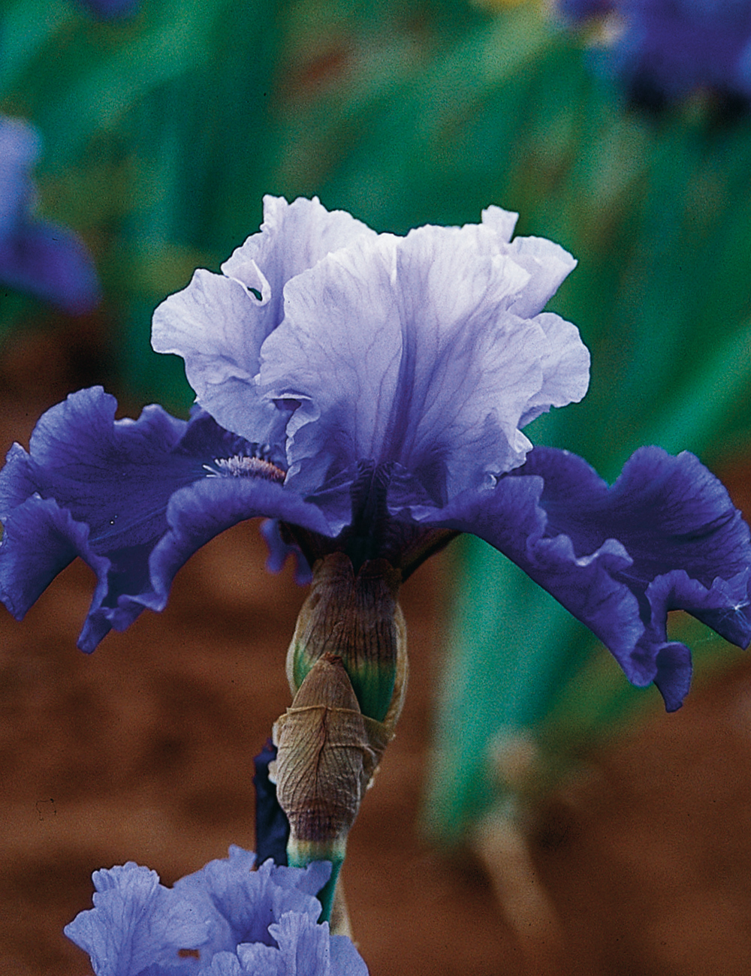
The camera sees the dried sheath at stem seen at (325, 755) at a depth of thirty-five centimetres.
Looking through the camera, pixel (396, 302) is about thirty-six centimetres away.
In camera coordinates, the ruffled standard petal seen at (414, 359) has a depth of thirty-six centimetres.
The 3D distance between the dried sheath at stem seen at (325, 755) and the ruffled standard petal seen at (414, 359) comes to eight centimetres.
The pale blue petal seen at (220, 350) lies at roughly thirty-seven centimetres from the camera.
Seen from the camera, pixel (517, 368) lies at a depth of thirty-six centimetres.
